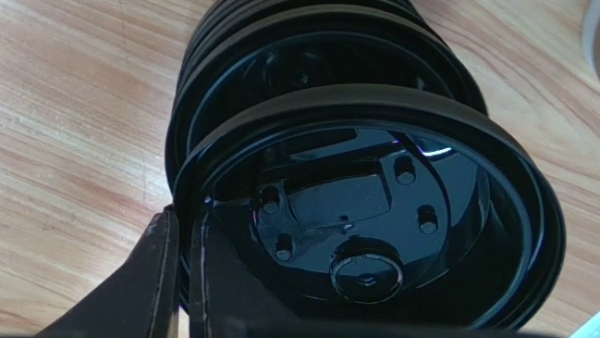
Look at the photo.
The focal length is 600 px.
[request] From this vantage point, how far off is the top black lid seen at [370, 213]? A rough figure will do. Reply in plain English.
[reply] 146 millimeters from the camera.
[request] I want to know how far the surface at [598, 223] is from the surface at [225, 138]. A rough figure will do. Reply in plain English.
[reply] Somewhere around 225 millimeters.
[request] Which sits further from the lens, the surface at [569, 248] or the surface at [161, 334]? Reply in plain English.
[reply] The surface at [569, 248] is deeper.
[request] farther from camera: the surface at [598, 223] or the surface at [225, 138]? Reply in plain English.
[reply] Probably the surface at [598, 223].
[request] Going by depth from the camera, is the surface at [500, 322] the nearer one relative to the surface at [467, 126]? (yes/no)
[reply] no
